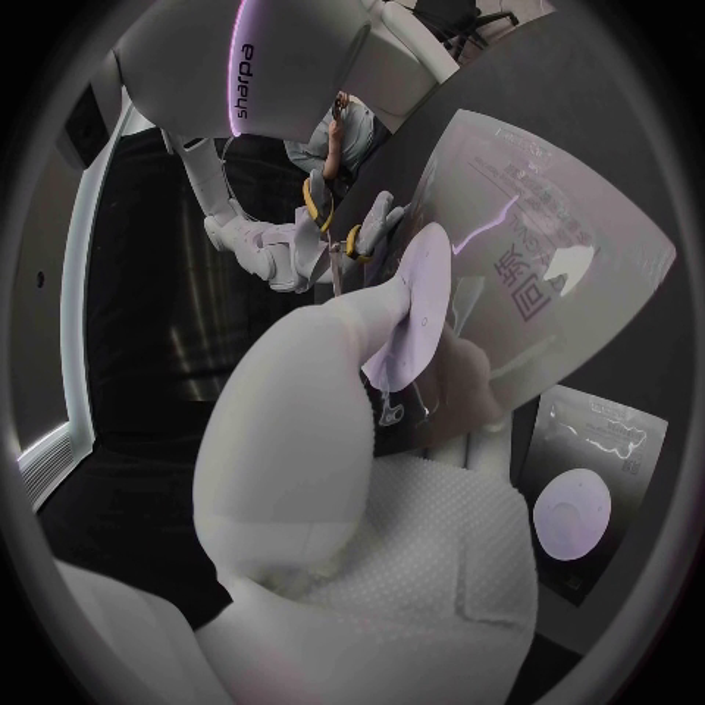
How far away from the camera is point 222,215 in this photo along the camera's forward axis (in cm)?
35.5

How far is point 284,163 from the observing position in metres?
0.984

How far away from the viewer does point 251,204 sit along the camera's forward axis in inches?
34.33

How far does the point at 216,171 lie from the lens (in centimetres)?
31.2

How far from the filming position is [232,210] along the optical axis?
0.364 meters

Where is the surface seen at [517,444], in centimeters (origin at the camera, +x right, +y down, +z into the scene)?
(15.8, 7.2, 14.8)

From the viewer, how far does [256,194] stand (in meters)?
0.888

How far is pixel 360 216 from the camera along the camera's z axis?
0.406 m

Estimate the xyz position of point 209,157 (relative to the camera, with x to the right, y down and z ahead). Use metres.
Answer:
(-0.316, -0.336, 0.284)

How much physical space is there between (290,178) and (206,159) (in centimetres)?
87.5

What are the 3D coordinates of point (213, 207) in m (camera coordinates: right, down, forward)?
(-0.324, -0.264, 0.344)

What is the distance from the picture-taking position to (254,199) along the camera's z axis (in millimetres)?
883

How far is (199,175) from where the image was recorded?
11.35 inches
